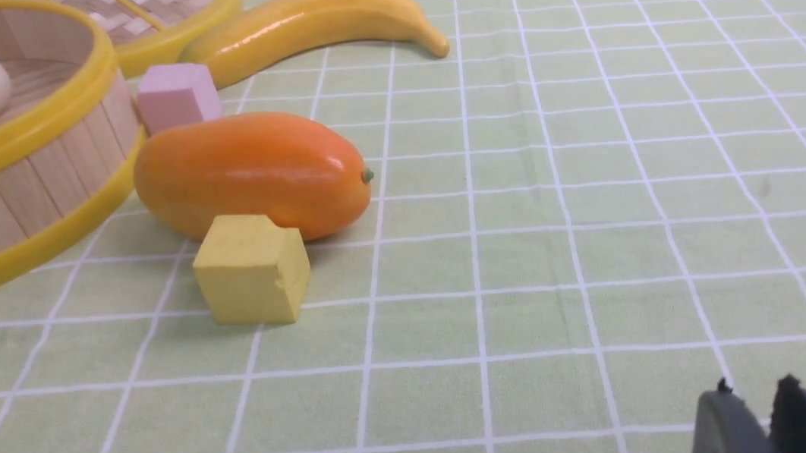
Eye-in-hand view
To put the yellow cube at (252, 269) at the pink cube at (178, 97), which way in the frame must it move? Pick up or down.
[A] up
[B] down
[A]
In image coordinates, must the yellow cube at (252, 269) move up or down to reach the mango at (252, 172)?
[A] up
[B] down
[A]
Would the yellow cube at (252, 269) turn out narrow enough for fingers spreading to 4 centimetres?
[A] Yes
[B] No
[B]
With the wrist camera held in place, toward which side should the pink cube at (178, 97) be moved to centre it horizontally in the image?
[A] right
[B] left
[A]
